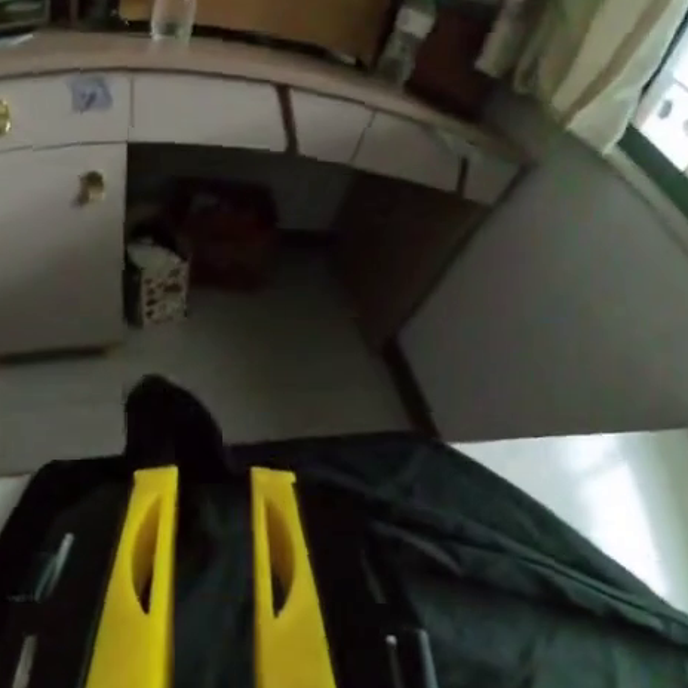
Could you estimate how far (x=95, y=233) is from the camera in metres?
0.85

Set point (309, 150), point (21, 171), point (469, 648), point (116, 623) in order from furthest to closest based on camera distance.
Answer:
point (309, 150) > point (21, 171) > point (469, 648) > point (116, 623)

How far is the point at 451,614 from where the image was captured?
214 mm

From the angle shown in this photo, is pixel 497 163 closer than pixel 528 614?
No

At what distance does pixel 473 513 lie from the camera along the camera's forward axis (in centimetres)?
26.5

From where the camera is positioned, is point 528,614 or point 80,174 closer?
point 528,614

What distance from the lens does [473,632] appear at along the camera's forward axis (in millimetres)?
211

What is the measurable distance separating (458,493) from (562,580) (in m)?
0.11

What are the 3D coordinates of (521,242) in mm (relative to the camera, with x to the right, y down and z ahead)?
(505, -304, 1170)

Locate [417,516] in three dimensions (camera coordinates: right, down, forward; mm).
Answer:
(49, 102, 242)

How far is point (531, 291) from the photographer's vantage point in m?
1.14

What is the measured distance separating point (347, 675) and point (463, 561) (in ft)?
0.68

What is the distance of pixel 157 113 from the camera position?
71.5 centimetres

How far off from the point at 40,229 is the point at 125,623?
1.00 metres

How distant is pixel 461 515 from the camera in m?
0.26

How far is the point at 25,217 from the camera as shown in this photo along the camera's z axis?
729mm

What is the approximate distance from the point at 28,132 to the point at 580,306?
49.28 inches

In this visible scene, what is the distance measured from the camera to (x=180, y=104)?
0.72 meters

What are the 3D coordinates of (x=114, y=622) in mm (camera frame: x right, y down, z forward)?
(-41, 50, 56)

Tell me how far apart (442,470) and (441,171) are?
963 mm

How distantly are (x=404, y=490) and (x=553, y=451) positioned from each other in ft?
0.63

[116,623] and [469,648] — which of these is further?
[469,648]

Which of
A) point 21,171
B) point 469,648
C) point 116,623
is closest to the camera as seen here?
point 116,623
